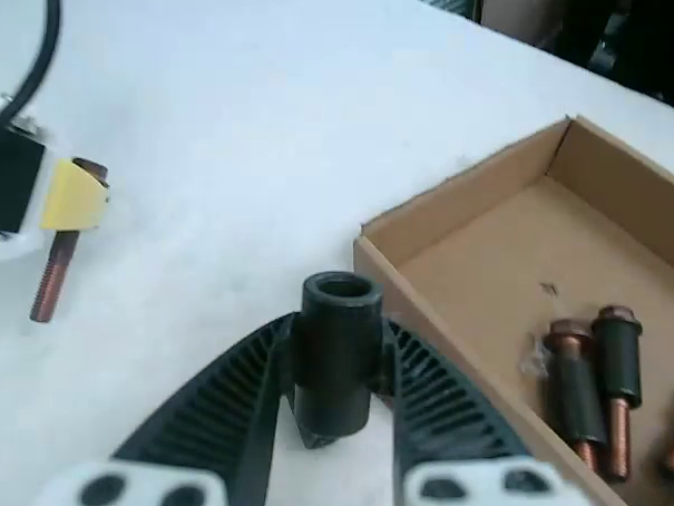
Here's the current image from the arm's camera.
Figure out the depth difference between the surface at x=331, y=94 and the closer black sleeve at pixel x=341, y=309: 8.8 in.
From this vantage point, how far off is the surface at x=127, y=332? 9.0 in.
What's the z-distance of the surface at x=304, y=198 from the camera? 11.0 in.
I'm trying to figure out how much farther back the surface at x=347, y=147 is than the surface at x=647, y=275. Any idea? 2.1 in.
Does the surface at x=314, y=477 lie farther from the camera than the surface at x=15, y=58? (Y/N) N.
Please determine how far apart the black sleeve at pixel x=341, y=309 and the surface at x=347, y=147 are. 8.2 in.
